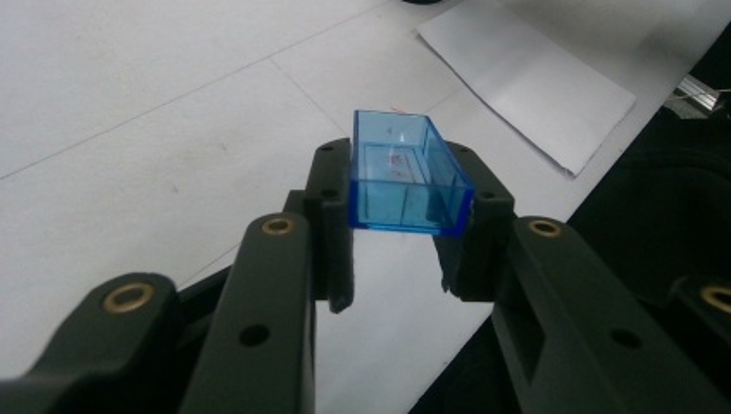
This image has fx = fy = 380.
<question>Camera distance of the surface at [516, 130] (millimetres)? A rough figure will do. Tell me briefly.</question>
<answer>Around 249 mm.</answer>
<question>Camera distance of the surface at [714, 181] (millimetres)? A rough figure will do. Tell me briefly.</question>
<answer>Around 248 mm.</answer>
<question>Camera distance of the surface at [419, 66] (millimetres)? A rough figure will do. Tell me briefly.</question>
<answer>Around 259 mm.</answer>
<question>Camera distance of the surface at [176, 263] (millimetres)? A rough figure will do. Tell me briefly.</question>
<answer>Around 169 mm.</answer>
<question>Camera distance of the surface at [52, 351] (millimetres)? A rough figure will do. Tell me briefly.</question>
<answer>Around 50 mm.</answer>
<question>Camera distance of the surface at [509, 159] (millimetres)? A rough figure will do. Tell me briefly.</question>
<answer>Around 237 mm.</answer>
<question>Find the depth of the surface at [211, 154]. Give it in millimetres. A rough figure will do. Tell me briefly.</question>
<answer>Somewhere near 197 mm.</answer>
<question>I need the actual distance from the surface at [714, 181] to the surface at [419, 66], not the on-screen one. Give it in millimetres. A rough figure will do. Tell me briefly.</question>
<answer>About 212 mm apart.</answer>
